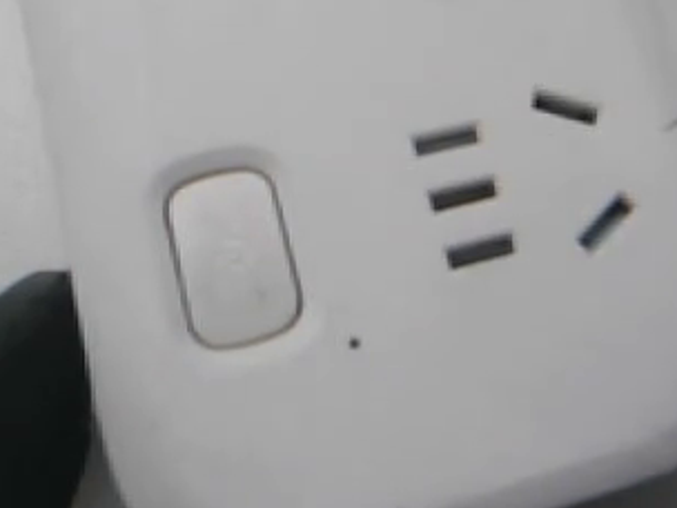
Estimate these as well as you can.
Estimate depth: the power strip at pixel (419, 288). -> Looking through the camera, the power strip at pixel (419, 288) is about 9.9 cm away.
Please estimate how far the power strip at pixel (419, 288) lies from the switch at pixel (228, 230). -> The Euclidean distance from the power strip at pixel (419, 288) to the switch at pixel (228, 230) measures 1.8 cm.
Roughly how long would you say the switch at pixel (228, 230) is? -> Physically, the switch at pixel (228, 230) is about 1.6 cm in length.
